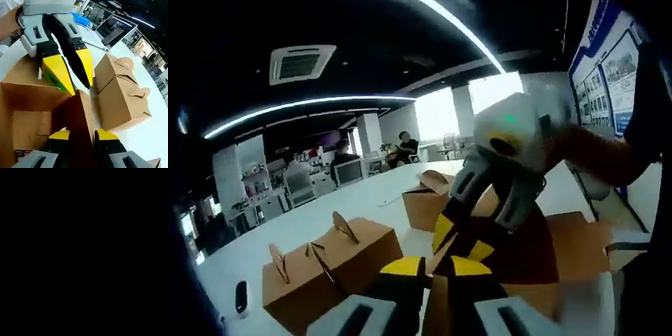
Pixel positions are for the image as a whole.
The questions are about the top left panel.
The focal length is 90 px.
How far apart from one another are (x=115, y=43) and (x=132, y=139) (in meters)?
0.490

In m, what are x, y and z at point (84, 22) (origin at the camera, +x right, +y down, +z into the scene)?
(0.001, -0.646, 0.786)

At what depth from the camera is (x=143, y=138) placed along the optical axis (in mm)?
214

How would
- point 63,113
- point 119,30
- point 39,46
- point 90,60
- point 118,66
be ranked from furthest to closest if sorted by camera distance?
1. point 119,30
2. point 118,66
3. point 63,113
4. point 90,60
5. point 39,46

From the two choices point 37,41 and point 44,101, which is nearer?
point 37,41

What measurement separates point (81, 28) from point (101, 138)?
736mm

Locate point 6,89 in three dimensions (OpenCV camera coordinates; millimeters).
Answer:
(-91, 6, 78)

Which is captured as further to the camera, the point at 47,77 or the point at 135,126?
the point at 135,126

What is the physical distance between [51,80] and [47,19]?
102 mm

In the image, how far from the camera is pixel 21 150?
8.1cm

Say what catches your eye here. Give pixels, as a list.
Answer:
- white table [160,134]
- open paper box [9,126]

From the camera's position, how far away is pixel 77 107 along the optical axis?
4.30 inches

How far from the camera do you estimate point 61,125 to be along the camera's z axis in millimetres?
126

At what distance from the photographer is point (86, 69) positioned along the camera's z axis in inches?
4.10

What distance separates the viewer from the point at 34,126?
11.9 centimetres

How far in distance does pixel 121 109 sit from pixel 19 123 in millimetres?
176

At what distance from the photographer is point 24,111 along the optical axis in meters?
0.123

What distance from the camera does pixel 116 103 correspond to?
164 millimetres
